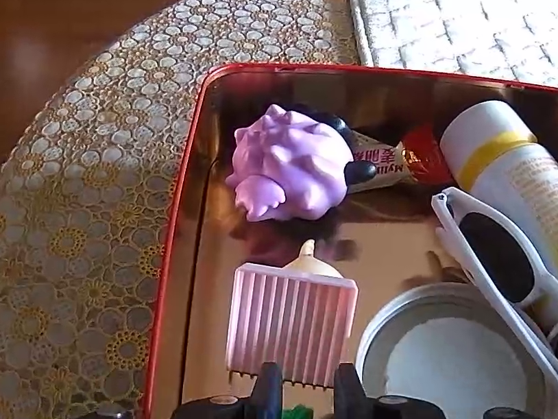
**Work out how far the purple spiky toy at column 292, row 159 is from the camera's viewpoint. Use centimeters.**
roughly 19.7 centimeters

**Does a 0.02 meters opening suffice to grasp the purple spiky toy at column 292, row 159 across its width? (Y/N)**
N

